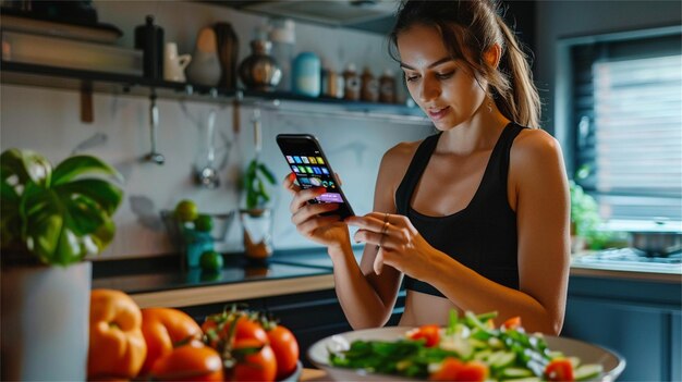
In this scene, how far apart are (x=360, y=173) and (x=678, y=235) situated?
4.81 ft

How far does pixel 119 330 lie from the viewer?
2.98 ft

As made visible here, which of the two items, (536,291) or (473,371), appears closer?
(473,371)

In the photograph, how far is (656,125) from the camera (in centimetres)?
363

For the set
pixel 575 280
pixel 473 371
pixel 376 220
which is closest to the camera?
pixel 473 371

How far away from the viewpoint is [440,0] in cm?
149

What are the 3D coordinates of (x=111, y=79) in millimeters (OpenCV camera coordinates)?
(-766, -371, 2518)

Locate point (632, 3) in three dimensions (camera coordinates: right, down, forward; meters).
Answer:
(1.36, -0.87, 3.51)

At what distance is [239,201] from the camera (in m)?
3.25

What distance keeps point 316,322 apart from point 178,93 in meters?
0.99

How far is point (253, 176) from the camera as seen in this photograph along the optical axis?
3.20 m

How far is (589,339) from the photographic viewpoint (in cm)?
320

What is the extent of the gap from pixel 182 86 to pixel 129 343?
1949 millimetres

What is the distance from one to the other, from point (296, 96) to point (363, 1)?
0.48m

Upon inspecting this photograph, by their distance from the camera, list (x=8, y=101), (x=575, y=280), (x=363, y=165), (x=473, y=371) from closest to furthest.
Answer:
(x=473, y=371) < (x=8, y=101) < (x=575, y=280) < (x=363, y=165)

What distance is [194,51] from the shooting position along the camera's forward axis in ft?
9.78

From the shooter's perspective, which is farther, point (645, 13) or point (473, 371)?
point (645, 13)

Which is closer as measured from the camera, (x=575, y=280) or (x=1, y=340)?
(x=1, y=340)

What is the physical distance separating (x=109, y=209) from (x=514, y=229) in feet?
2.80

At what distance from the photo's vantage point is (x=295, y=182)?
54.8 inches

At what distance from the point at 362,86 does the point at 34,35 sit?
157 cm

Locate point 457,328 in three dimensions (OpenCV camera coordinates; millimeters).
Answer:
(141, 167, 919)

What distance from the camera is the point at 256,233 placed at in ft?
10.2
